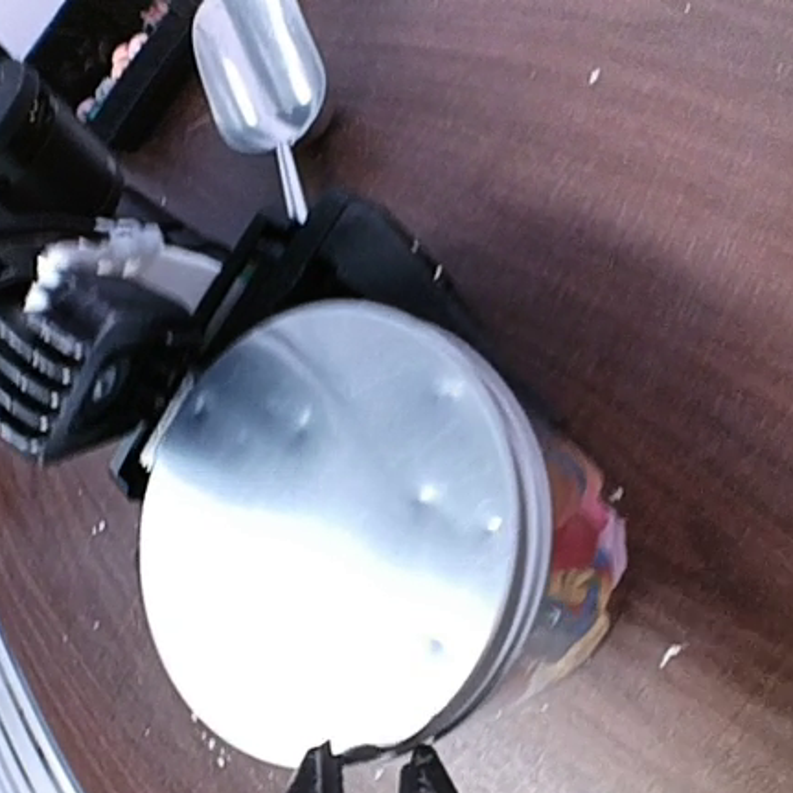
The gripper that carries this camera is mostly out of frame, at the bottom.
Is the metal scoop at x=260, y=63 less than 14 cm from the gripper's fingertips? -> No.
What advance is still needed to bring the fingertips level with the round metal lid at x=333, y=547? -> Approx. 0.9 in.
